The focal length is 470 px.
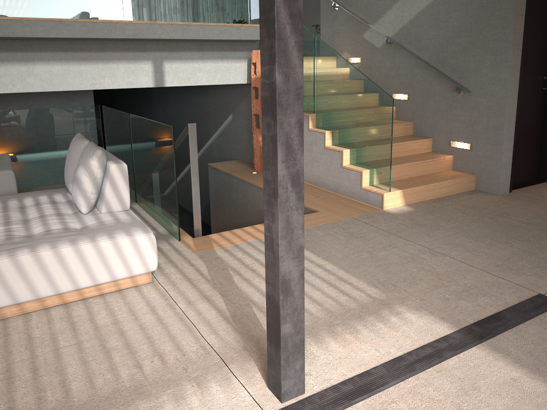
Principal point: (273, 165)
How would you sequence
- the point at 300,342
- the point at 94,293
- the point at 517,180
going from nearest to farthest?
the point at 300,342 → the point at 94,293 → the point at 517,180

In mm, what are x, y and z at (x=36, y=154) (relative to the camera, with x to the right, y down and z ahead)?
(-2924, -141, 5826)

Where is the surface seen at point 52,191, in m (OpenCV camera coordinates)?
(-1.94, 0.23, 4.13)

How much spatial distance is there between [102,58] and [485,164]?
15.0 ft

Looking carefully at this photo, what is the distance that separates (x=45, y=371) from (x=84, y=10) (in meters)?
4.17

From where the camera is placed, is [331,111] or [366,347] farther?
[331,111]

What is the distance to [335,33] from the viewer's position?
726 cm

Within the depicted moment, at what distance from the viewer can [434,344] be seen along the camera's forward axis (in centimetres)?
247

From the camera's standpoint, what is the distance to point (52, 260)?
2.82 m

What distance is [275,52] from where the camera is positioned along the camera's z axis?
1.75 meters

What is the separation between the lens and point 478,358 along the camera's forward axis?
7.82 feet

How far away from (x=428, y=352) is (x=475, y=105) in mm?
3649

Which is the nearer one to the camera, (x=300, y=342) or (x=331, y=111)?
(x=300, y=342)

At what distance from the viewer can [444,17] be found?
5523 mm

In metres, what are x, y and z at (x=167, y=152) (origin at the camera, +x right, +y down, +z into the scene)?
(-0.89, -0.10, 3.97)

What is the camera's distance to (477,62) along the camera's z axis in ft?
17.1

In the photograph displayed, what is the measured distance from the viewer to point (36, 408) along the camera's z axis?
2.06 meters

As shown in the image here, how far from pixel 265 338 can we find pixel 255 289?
1.90ft

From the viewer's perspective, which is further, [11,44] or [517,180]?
[517,180]

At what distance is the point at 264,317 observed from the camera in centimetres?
276

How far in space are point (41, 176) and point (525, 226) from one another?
543 centimetres

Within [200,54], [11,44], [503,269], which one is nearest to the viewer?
[503,269]

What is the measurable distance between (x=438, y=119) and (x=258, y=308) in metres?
3.86
